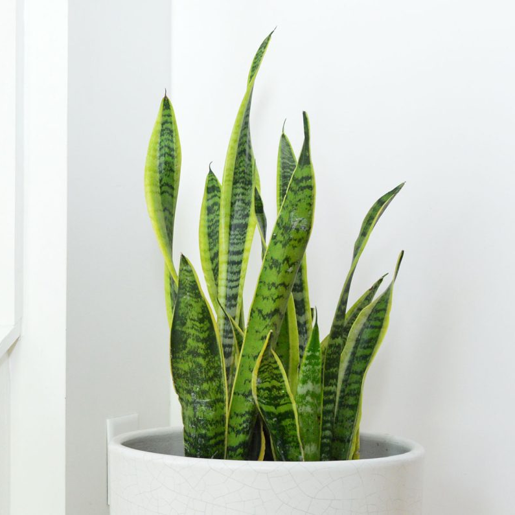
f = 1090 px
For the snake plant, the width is 0.27 m.
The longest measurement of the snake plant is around 0.47 m.
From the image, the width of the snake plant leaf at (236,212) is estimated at 0.04 m.
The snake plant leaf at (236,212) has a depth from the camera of 1.31 m.
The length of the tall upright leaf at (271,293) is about 0.38 m.
